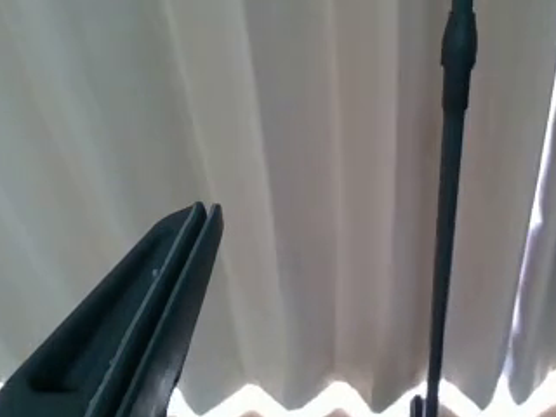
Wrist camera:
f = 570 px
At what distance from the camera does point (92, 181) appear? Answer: around 0.848 metres
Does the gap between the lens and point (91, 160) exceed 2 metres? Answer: no
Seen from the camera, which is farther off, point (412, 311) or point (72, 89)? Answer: point (412, 311)
